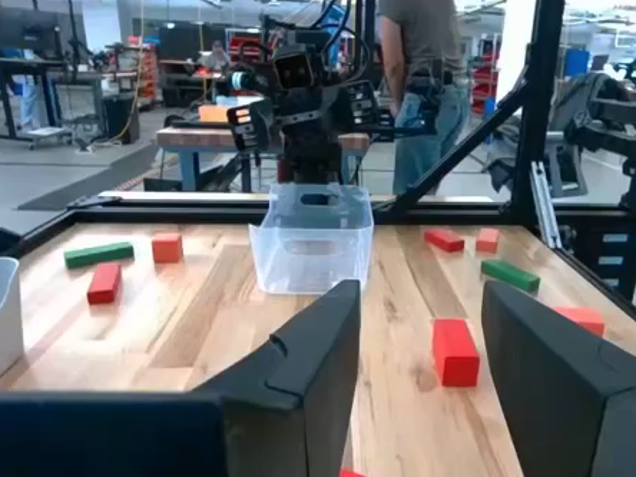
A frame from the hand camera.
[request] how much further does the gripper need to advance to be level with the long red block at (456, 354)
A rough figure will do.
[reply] around 22 centimeters
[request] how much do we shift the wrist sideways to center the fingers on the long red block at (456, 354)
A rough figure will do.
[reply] right: 5 centimeters
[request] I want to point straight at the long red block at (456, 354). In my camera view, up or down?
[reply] down
